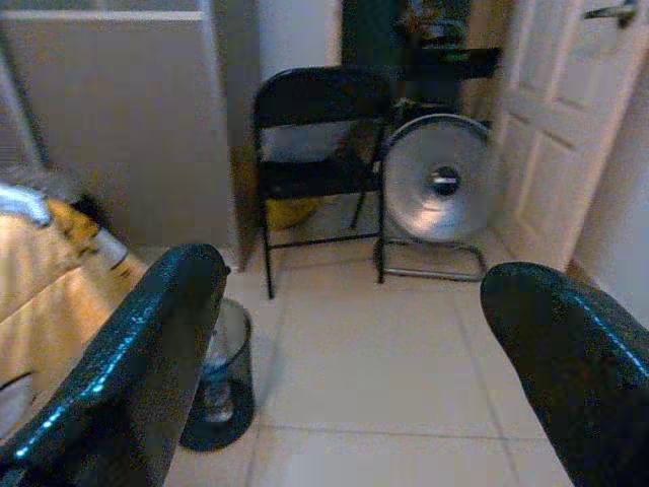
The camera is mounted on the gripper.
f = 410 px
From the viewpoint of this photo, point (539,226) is 130 centimeters away.
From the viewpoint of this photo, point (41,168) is 127 centimeters away.
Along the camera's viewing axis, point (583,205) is 110 centimeters out.
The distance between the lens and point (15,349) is 53 centimeters.
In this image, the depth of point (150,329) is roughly 7 centimeters.
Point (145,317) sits 7 centimeters from the camera.
